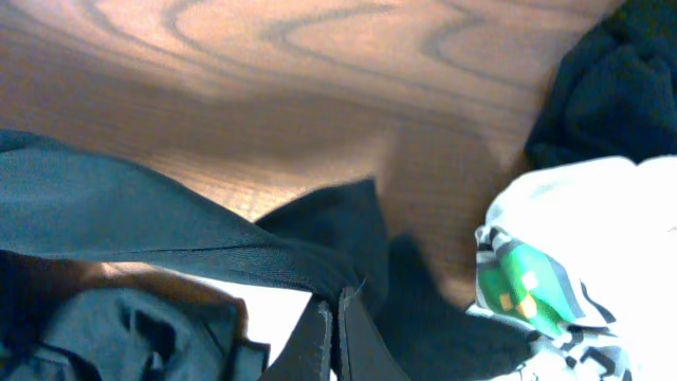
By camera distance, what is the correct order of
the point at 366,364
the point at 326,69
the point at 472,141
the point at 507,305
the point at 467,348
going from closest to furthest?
the point at 366,364 < the point at 507,305 < the point at 467,348 < the point at 472,141 < the point at 326,69

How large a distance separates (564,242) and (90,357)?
367mm

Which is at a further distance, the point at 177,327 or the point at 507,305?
the point at 177,327

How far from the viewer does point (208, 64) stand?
31.0 centimetres

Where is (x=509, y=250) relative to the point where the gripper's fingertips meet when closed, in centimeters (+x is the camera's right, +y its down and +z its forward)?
(10.8, 0.3, 11.7)

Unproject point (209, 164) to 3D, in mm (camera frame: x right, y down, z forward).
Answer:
(-110, -21, 301)

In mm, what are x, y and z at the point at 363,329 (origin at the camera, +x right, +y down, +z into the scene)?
(6, 28, 69)

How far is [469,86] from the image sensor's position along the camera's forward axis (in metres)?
0.28

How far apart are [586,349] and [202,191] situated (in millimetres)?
300

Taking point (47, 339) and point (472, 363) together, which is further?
point (47, 339)

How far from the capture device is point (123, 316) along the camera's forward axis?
0.930 ft

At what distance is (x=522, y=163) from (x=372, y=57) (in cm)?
14.7

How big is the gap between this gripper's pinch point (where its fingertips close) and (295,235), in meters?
0.18

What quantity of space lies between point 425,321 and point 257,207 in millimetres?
160

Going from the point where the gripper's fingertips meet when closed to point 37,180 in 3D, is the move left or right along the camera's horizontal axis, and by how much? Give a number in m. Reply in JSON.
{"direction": "left", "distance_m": 0.144}

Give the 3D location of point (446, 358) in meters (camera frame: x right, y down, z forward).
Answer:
(0.077, 0.117, 0.237)

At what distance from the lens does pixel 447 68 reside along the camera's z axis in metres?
0.28

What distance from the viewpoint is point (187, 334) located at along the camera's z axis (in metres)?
0.27

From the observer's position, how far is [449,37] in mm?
281

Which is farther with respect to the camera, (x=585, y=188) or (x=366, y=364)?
(x=585, y=188)

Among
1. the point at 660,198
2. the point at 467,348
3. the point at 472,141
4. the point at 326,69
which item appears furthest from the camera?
the point at 326,69

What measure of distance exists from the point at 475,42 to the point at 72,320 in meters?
0.41

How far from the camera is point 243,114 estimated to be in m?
0.30

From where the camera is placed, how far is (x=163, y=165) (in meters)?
0.31

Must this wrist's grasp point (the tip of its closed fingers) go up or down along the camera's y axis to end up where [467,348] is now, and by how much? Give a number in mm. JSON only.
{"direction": "down", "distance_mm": 75}

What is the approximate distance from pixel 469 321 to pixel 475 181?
0.341 ft

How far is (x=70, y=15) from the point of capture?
0.34m
